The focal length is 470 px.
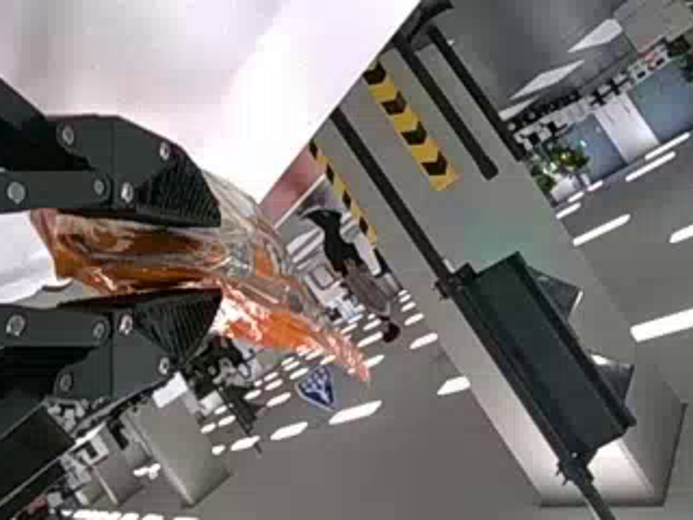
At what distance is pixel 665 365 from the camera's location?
3.236 m

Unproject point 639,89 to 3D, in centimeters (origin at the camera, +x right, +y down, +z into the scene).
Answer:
(758.5, -440.5, 1167.7)

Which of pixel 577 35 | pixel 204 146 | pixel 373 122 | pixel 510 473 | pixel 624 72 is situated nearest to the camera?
pixel 204 146

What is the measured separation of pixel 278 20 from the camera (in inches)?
14.17

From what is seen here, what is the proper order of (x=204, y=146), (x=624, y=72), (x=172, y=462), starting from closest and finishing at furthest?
(x=204, y=146)
(x=172, y=462)
(x=624, y=72)

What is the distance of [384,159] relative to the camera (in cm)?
251.4

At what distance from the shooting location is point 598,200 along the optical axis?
10.890 metres

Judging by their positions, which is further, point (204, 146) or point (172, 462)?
point (172, 462)

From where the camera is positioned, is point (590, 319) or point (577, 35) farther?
point (577, 35)

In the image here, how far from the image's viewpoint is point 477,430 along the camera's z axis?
439.1 centimetres

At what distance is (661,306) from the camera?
4.080 m

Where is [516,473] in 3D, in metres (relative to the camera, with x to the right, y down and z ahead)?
(1.239, 1.556, 3.354)

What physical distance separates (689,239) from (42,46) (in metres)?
6.384

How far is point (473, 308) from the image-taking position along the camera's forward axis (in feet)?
5.223

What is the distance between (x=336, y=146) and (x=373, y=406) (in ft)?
16.821

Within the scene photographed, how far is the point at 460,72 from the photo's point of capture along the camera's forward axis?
2.480 metres

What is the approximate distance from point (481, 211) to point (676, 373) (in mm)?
1967

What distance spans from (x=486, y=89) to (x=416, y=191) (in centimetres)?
306.1

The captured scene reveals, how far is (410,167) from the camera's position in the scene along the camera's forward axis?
2428mm

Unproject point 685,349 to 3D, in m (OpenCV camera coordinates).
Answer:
(2.444, 0.650, 3.249)

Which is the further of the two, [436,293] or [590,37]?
[590,37]

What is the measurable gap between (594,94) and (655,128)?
2141 millimetres

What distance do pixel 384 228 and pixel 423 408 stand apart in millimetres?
3699
